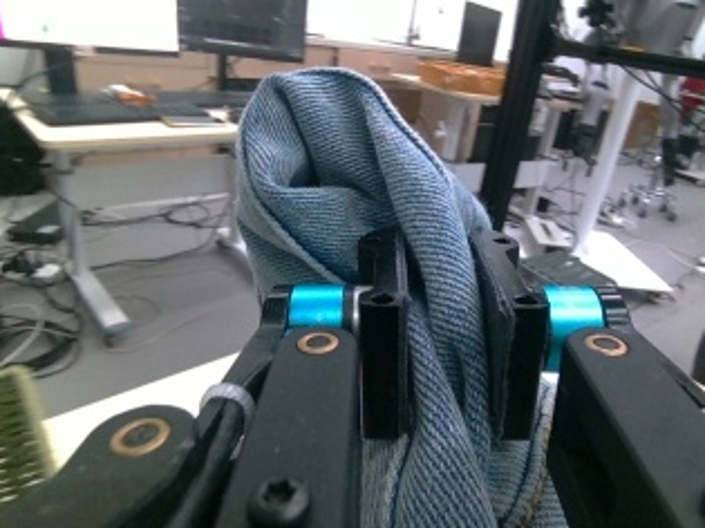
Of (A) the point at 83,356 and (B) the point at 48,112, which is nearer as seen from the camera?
(B) the point at 48,112

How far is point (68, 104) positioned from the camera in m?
1.413

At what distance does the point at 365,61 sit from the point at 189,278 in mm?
1732

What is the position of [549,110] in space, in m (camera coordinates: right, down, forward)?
(1.114, -0.867, 2.654)

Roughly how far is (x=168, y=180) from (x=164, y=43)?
47.7 centimetres

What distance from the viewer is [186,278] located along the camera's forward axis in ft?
6.283

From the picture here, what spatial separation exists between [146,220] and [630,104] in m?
2.219

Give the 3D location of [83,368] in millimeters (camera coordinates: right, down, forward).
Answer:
(-754, 294, 1429)

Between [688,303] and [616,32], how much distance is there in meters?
1.460

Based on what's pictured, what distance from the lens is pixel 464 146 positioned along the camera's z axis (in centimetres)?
239.5

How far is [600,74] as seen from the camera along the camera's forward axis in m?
1.834

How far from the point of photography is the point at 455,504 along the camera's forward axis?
8.7 centimetres

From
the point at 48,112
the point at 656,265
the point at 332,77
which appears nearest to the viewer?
the point at 332,77

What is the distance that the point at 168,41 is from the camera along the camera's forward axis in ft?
5.089

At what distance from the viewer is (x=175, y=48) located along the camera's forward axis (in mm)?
1576

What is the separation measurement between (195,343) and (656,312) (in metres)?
1.846

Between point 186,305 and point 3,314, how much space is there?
0.508 meters

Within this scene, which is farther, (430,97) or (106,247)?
(430,97)

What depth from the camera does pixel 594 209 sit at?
88.82 inches

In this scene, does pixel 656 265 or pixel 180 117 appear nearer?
pixel 180 117

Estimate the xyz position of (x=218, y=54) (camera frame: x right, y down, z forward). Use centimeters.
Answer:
(-48.5, -76.3, 180.7)

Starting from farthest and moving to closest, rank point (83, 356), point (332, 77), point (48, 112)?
point (83, 356), point (48, 112), point (332, 77)

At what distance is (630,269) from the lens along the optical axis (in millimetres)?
2163
